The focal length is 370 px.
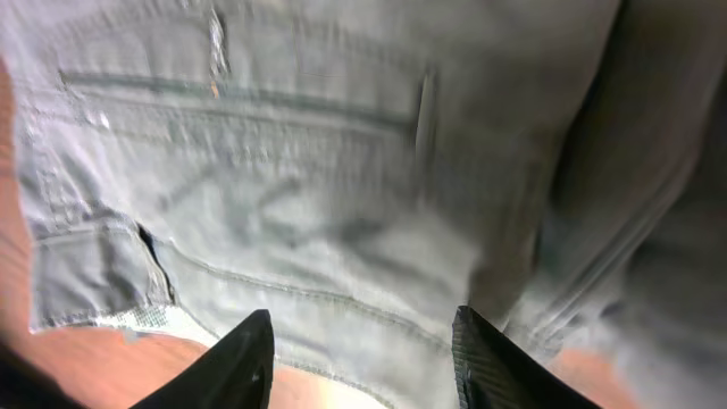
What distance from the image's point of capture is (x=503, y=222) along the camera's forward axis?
0.12 meters

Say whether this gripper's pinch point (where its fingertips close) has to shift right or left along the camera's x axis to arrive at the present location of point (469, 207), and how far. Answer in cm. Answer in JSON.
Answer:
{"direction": "right", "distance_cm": 3.7}

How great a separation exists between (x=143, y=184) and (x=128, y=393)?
176mm

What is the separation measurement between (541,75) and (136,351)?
0.28m

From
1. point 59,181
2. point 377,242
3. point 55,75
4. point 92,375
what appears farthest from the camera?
point 92,375

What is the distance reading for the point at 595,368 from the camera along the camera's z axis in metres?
0.13

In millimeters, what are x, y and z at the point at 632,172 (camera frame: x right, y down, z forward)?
(78, -9, 105)

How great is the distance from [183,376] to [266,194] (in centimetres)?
9.9

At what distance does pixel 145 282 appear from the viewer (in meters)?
0.21

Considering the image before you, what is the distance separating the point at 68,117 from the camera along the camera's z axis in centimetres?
19.8

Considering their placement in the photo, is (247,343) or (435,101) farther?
(435,101)

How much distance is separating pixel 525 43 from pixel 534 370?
89 mm

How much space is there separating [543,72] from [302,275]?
0.12 m

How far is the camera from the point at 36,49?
0.19 metres

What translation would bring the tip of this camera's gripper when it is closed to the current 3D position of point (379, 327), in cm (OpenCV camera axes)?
(0.9, 1.7, 5.9)

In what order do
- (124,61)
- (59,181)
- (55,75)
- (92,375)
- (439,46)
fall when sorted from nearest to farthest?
(439,46), (124,61), (55,75), (59,181), (92,375)

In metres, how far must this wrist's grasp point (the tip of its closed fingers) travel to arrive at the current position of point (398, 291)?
0.05

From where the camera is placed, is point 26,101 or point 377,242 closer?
point 377,242

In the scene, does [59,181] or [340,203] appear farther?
[59,181]

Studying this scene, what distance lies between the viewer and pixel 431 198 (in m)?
0.13

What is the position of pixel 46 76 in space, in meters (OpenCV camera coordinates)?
(-0.170, -0.068, 0.197)

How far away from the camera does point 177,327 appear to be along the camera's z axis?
0.21 metres

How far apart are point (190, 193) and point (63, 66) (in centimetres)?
10.0

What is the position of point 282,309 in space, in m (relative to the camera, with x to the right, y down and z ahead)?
(-0.036, 0.050, 0.172)

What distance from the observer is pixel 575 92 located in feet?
0.35

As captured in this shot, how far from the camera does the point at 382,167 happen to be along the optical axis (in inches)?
5.27

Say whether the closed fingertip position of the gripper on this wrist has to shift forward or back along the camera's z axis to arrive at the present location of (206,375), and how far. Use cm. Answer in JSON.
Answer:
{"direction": "back", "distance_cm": 3.3}
